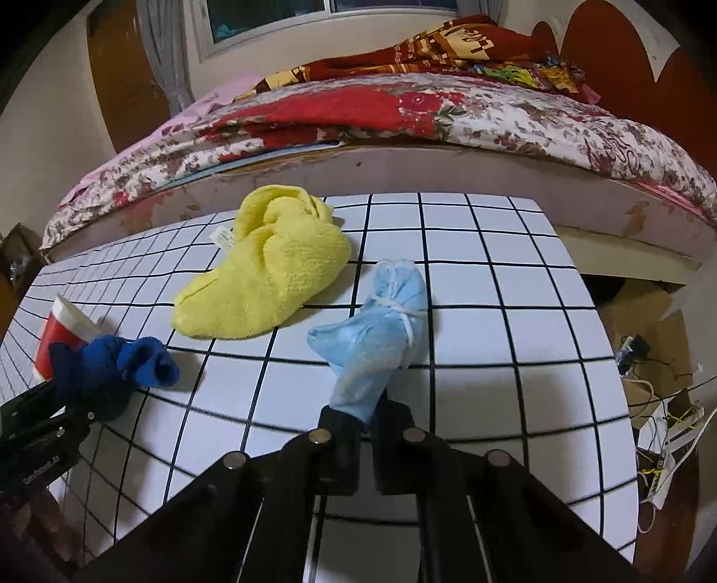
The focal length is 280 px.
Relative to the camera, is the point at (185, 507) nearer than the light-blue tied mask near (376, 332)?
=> Yes
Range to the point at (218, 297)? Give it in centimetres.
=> 15.4 cm
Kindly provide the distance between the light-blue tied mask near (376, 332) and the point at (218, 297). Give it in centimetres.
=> 10.6 cm
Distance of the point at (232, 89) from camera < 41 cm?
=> No
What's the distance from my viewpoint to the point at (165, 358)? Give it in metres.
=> 0.131 m
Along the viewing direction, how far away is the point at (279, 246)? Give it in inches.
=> 5.7 in
